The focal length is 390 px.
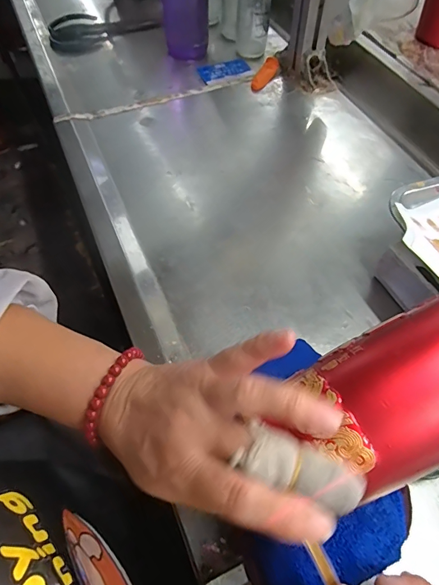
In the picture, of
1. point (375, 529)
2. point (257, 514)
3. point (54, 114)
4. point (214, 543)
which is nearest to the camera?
point (257, 514)

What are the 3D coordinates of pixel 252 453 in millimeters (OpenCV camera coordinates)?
(15, 76, 183)

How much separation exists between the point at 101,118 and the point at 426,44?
536 mm

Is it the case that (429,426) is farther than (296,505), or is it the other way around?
(429,426)

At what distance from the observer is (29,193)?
2.338ft

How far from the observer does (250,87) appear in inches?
24.30

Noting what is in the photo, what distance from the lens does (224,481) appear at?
0.182 metres

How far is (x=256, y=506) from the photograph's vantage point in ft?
0.574

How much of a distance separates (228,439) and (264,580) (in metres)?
0.111

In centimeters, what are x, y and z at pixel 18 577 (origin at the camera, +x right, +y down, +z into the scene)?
(-9.2, 13.1, 17.9)

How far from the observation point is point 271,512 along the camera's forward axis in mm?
175

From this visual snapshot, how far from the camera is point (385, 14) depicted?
671 millimetres

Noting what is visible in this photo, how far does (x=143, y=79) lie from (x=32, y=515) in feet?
2.074

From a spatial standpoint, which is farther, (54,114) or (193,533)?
(54,114)

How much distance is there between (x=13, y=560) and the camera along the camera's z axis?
18.2 cm

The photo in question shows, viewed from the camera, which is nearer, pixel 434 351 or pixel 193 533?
pixel 434 351

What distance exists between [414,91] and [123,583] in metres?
0.661

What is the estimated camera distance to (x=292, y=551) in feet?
0.772

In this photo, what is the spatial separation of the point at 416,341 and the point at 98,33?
0.770 m

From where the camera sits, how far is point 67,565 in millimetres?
218

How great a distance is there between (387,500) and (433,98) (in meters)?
0.521

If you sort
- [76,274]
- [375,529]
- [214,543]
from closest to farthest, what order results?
[375,529], [214,543], [76,274]

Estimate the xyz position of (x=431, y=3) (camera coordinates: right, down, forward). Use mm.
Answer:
(327, -445, 599)
